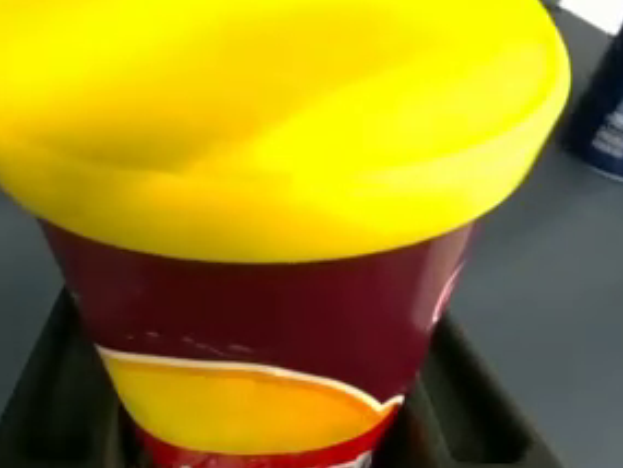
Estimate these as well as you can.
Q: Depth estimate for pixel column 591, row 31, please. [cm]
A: 57.8
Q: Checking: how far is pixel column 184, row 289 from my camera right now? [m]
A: 0.062
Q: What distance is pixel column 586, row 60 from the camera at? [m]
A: 0.545
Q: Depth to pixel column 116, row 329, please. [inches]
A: 2.7
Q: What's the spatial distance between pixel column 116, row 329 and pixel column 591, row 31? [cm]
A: 57.7
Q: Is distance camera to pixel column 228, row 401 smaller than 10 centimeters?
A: Yes
